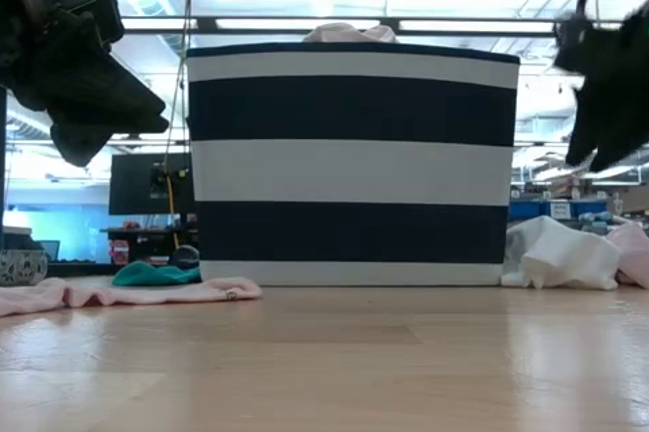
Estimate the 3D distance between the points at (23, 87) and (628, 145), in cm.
53.2
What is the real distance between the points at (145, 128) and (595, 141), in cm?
39.3
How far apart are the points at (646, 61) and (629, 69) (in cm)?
6.3
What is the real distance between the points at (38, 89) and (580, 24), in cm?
47.6
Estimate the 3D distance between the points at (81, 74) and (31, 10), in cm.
4.5
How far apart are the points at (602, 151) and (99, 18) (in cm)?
48.9
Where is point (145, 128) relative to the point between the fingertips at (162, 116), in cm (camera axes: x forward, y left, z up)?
0.7, 1.6, -0.8
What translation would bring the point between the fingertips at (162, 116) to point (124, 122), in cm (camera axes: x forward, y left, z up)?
0.5, 3.1, -0.3
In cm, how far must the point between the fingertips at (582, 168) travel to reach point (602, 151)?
3.2
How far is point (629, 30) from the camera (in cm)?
40.6
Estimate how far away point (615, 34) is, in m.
0.407
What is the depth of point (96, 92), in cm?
30.3
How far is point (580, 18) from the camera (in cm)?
42.0
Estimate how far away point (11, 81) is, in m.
0.313
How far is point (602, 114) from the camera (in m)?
0.403
